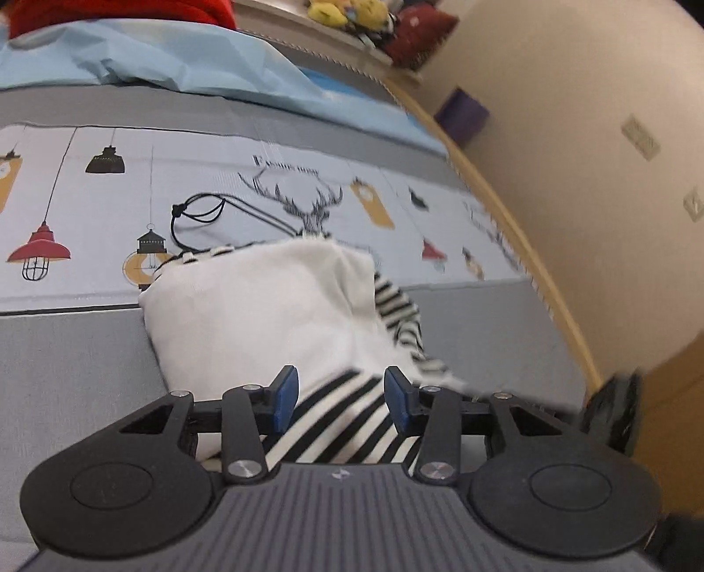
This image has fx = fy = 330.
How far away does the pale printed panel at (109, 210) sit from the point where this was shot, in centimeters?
That's 29.3 cm.

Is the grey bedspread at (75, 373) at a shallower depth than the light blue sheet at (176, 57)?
Yes.

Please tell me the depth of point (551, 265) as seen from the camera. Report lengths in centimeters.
About 107.4 cm from the camera.

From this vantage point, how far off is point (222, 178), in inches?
I'd estimate 16.4 in.

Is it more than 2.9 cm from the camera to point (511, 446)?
Yes.

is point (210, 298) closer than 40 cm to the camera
Yes.

